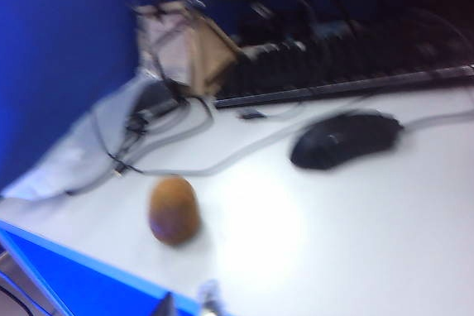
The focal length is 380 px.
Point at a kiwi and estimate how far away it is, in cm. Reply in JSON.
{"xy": [174, 209], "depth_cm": 34.8}
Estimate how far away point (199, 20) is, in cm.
60.5
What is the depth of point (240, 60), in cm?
64.6
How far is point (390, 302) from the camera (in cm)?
25.8
